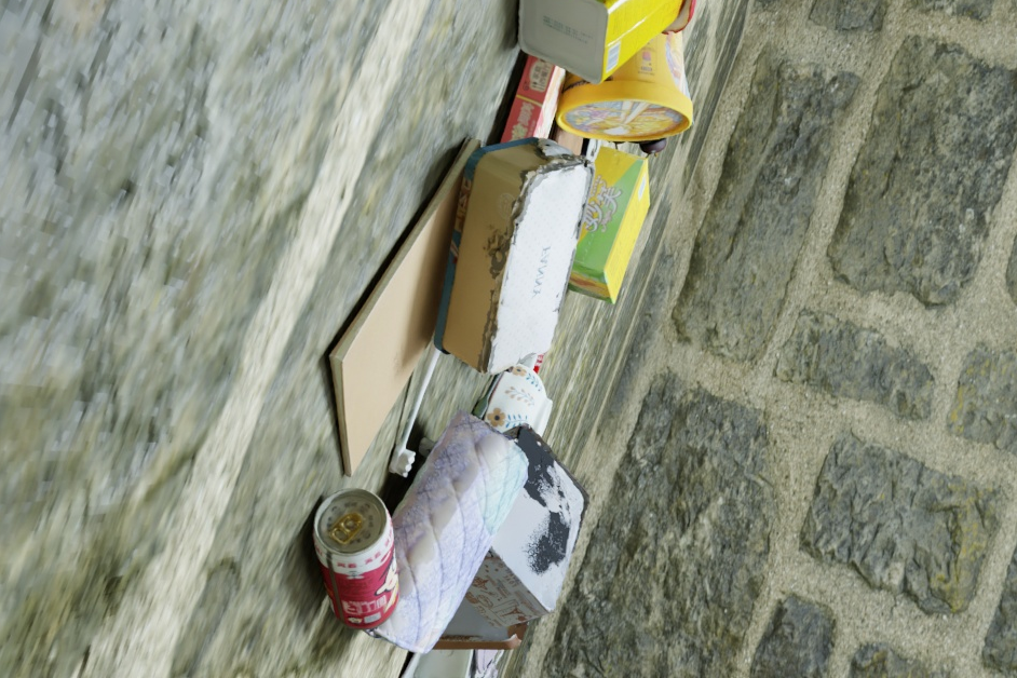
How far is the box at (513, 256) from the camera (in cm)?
73.2
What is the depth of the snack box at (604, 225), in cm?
128.9
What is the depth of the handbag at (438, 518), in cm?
84.8
